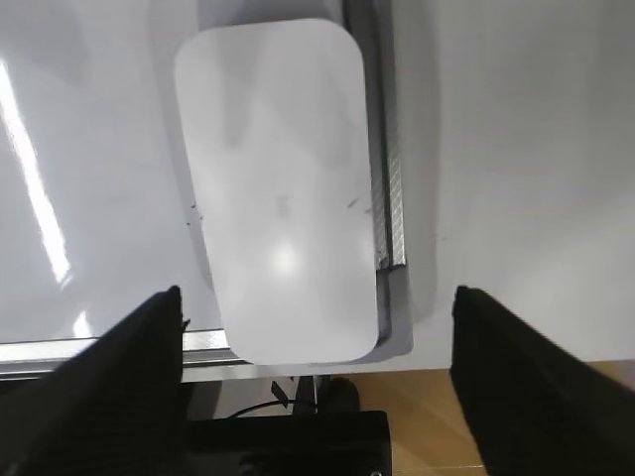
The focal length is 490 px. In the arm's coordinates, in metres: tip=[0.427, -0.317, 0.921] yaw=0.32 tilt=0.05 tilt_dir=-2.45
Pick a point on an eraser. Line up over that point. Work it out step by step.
Eraser: pixel (279, 189)
Going straight down, the gripper lands at: (320, 222)
Offset right in the image: about -0.015 m
Offset up in the image: about 0.012 m
Image right, in the arm's axes = (cos(yaw), sin(yaw)) = (cos(0.32), sin(0.32)) = (0.949, 0.315)
Image up, in the arm's axes = (-sin(yaw), cos(yaw)) = (-0.315, 0.949)
Move = offset right * image right + offset up * image up = -0.015 * (0.949, 0.315) + 0.012 * (-0.315, 0.949) = (-0.018, 0.007) m
New position = tip + move = (0.427, -0.317) + (-0.018, 0.007) = (0.409, -0.310) m
Distance to move = sqrt((-0.018)^2 + 0.007^2) = 0.019 m
Lined up already (within 0.02 m)? 0.019 < 0.02, so yes
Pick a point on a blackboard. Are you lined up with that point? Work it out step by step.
Blackboard: pixel (90, 149)
Going straight down, the gripper lands at: (320, 222)
Offset right in the image: about -0.094 m
Offset up in the image: about 0.014 m
Image right, in the arm's axes = (cos(yaw), sin(yaw)) = (cos(0.32), sin(0.32)) = (0.949, 0.315)
Image up, in the arm's axes = (-sin(yaw), cos(yaw)) = (-0.315, 0.949)
Move = offset right * image right + offset up * image up = -0.094 * (0.949, 0.315) + 0.014 * (-0.315, 0.949) = (-0.094, -0.016) m
New position = tip + move = (0.427, -0.317) + (-0.094, -0.016) = (0.333, -0.333) m
Distance to move = sqrt((-0.094)^2 + (-0.016)^2) = 0.095 m
Lined up (within 0.02 m)? 0.095 >= 0.02, so no
